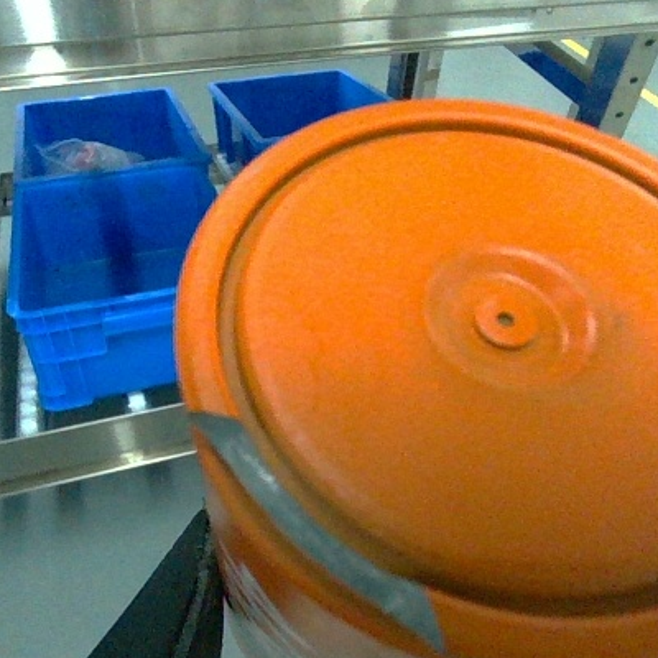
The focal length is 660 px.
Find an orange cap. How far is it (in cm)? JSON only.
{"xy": [500, 362], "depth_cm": 6.7}
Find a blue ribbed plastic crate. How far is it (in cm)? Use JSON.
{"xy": [99, 239], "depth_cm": 117.8}
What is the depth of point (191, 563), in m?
0.084
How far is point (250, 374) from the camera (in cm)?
6.8
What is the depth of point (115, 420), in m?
0.859
